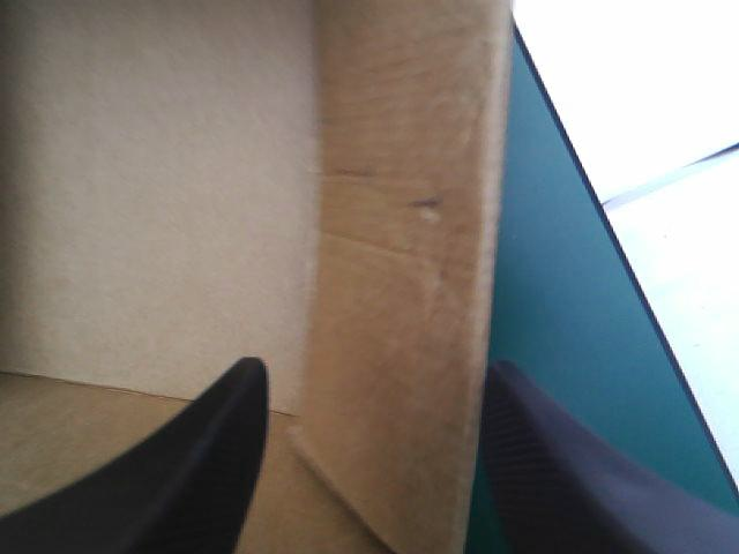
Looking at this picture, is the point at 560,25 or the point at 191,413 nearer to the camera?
the point at 191,413

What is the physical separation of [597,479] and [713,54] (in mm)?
208

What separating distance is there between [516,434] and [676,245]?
0.166 meters

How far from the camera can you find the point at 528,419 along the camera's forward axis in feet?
0.309

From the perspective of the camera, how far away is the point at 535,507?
0.090m

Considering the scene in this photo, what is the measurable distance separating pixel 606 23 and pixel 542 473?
7.95 inches

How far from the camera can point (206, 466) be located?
0.272 ft

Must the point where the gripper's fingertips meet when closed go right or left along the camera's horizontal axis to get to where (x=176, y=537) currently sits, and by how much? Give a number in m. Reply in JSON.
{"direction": "left", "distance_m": 0.025}

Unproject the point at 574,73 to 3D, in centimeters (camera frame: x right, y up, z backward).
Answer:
(8.4, 7.2, -23.3)

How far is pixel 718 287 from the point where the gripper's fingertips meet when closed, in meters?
0.173

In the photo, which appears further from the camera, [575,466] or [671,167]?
[671,167]

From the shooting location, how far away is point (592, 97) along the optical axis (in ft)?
0.761

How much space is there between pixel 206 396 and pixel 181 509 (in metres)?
0.028

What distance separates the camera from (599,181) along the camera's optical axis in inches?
9.14

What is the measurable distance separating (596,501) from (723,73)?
0.212 meters

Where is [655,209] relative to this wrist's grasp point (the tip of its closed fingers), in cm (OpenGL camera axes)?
(11.3, 4.8, -10.7)

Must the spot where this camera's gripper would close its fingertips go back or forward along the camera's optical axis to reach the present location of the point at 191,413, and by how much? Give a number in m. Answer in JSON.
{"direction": "back", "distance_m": 0.029}

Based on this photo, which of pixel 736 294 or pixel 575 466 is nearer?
pixel 575 466

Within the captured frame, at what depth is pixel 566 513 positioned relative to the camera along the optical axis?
7.7cm

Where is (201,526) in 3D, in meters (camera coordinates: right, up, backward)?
(-0.024, -0.039, -0.081)

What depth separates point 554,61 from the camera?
0.767 ft

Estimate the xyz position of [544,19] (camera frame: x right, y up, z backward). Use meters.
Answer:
(0.072, 0.094, -0.234)

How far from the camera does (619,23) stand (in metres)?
0.229

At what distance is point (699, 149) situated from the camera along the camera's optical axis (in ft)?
0.742

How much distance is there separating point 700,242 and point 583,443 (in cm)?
17.4
